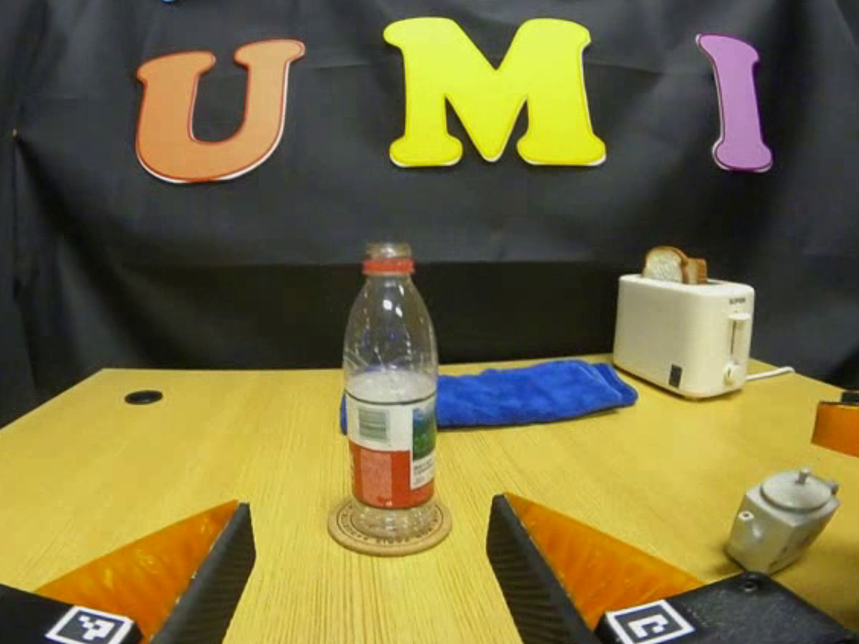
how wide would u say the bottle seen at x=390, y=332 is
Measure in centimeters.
5.2 cm

